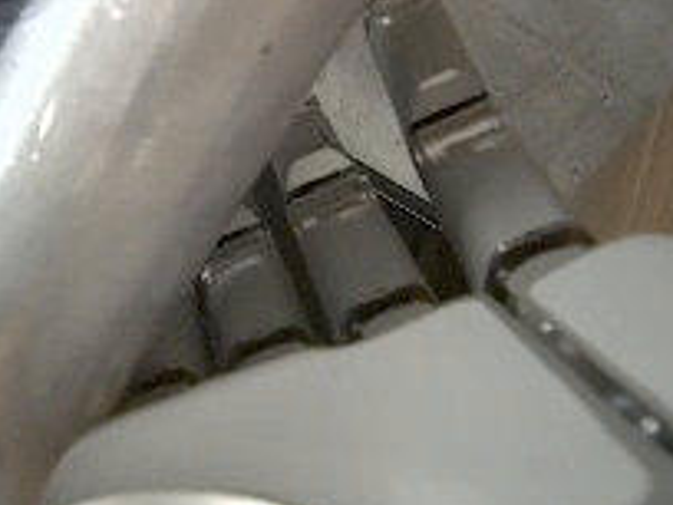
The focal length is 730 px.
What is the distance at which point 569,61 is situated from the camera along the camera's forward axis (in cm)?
87.9

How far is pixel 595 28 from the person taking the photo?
85.1 cm

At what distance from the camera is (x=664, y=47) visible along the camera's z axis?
839 millimetres

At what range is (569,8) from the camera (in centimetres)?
84.7

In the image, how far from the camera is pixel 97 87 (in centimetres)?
8.5
